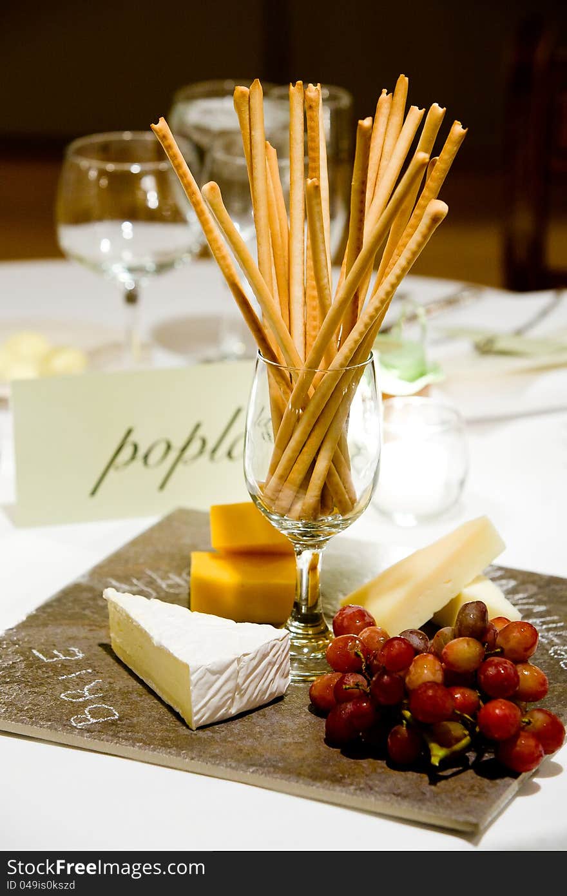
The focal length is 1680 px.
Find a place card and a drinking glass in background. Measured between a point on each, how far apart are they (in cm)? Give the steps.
Place card: pixel (130, 441), depth: about 106.5 cm
Drinking glass in background: pixel (124, 217), depth: about 120.4 cm
Difference across the image: about 16.3 cm
Depth difference = 120.4 - 106.5 = 13.9 cm
Distance = sqrt(difference across the image^2 + depth difference^2) = sqrt(16.3^2 + 13.9^2) = 21.4 cm
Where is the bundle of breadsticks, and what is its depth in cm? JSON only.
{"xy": [302, 272], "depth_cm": 82.0}
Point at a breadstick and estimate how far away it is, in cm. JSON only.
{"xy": [342, 303], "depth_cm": 77.5}
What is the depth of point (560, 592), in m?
0.942
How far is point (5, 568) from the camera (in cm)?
97.9
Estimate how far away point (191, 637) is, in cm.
80.4
